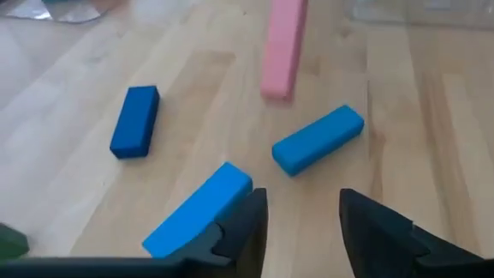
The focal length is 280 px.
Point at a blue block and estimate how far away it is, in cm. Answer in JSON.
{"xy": [324, 135], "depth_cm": 21.2}
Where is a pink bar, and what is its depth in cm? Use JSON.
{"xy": [288, 13], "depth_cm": 13.2}
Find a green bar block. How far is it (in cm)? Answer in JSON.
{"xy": [14, 244], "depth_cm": 16.7}
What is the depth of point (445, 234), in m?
0.18
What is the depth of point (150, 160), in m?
0.22
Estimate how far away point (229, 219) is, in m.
0.08
